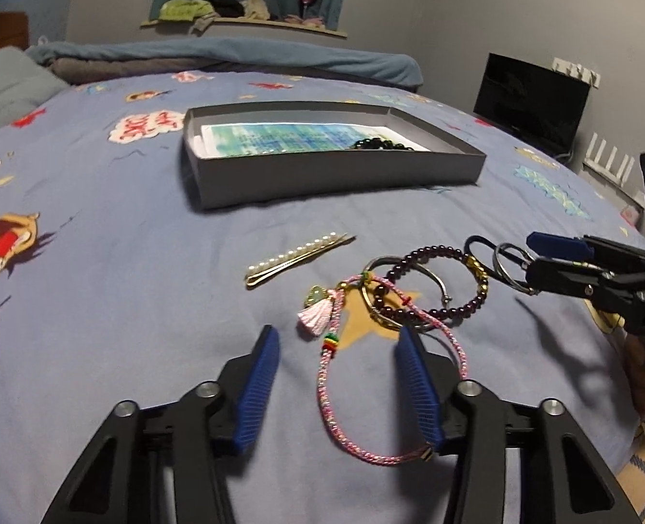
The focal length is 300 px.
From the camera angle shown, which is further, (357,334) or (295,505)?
(357,334)

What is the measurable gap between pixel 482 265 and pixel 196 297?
6.38 inches

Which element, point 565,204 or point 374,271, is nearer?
point 374,271

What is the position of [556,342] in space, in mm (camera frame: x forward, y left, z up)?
(132, -139, -49)

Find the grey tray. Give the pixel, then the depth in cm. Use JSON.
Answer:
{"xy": [336, 173], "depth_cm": 21.1}

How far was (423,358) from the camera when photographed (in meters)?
0.092

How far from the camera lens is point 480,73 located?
5.112 ft

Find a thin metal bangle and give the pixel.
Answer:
(403, 284)

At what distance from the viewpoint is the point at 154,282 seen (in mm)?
123

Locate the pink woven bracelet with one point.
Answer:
(341, 416)

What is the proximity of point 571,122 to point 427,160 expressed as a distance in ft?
4.810

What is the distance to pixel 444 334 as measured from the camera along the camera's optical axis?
0.131 m

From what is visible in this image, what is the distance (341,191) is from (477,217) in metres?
0.117

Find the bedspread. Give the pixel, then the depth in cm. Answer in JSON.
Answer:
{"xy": [100, 327], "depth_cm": 9.6}

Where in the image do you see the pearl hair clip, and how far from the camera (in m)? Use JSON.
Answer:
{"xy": [297, 255], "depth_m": 0.153}

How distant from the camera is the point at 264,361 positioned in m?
0.096

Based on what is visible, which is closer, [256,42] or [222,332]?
[222,332]

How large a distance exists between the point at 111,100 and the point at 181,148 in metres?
0.461

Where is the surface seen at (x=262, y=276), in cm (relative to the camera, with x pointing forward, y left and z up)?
(13.9, 2.8, -0.7)

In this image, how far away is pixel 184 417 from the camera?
64 millimetres

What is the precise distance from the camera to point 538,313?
0.147m

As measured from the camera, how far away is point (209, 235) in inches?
6.33
